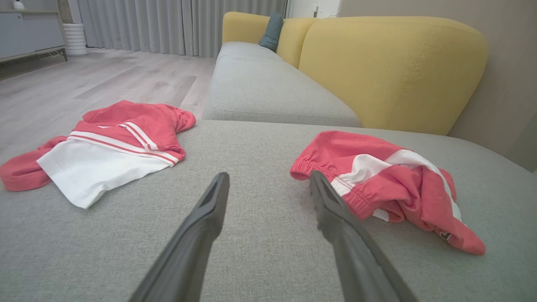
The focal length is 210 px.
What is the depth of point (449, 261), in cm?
22.7
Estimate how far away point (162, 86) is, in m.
1.81
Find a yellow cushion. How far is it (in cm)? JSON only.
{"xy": [400, 64], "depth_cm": 63.4}
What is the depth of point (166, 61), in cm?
273.9
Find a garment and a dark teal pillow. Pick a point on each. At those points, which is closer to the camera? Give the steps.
Garment: at (394, 188), depth ≈ 21.7 cm
Dark teal pillow: at (269, 40), depth ≈ 224.4 cm
Compare the depths: 21.7 < 224.4
Answer: garment
